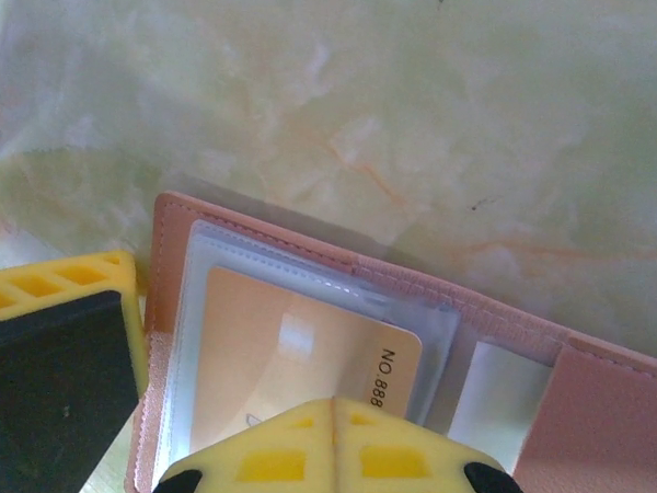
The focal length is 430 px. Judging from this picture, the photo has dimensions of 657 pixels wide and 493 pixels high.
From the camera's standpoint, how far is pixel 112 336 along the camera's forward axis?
0.309 ft

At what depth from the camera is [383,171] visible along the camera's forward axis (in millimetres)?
94

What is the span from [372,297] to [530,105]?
0.049 meters

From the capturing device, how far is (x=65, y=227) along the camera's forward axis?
5.61 inches

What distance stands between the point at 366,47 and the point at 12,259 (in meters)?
0.152

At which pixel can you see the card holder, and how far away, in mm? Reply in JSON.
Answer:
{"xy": [619, 406], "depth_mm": 77}

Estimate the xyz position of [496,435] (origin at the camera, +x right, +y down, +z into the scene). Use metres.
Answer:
(0.035, 0.039, 0.088)

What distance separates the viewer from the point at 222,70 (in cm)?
10.8

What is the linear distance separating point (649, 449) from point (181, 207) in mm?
115

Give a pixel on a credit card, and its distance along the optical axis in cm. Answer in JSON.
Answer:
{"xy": [288, 350], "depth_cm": 10.3}

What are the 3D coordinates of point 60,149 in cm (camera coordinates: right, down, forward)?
(-8.8, -3.2, 13.8)

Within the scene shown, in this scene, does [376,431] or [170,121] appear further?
[170,121]

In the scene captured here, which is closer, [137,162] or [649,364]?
[649,364]

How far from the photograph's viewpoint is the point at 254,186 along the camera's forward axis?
109 mm

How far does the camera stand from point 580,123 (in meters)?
0.078

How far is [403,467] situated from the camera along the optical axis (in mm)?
72

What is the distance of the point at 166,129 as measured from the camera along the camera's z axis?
0.118 m

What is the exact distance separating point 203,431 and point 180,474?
0.061 m

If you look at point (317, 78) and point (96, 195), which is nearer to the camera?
point (317, 78)
